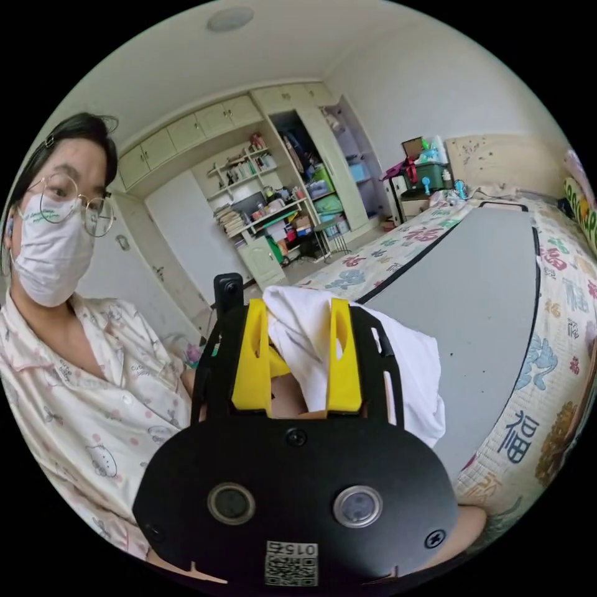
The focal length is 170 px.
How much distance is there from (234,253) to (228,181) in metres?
1.541

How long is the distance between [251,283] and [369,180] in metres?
3.514

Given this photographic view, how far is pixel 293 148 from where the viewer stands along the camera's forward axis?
2512 mm

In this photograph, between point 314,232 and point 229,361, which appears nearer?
point 229,361

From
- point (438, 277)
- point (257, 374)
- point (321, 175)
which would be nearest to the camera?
point (257, 374)

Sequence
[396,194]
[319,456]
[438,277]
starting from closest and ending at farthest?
[319,456], [438,277], [396,194]

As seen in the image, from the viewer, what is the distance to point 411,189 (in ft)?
6.910

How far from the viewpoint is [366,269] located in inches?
36.33

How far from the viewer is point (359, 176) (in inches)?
120.28

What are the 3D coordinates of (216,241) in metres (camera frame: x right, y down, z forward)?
(-1.659, -1.280, 3.321)

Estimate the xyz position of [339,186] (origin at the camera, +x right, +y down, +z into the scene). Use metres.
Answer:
(0.861, -2.288, 2.968)

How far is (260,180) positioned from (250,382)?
13.290 ft

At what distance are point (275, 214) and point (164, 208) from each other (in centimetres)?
236.0

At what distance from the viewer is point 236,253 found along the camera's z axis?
11.426ft

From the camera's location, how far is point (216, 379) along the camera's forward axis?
6.6 centimetres

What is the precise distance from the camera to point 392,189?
234.6 centimetres

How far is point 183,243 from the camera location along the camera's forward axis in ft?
10.138

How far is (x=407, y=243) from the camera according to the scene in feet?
3.201

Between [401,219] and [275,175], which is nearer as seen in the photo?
[401,219]

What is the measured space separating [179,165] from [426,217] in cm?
391.2

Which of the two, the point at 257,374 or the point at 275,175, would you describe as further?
the point at 275,175

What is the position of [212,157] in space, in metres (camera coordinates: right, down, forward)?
(-1.712, -2.983, 2.630)

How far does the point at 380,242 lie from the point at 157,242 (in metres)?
3.588
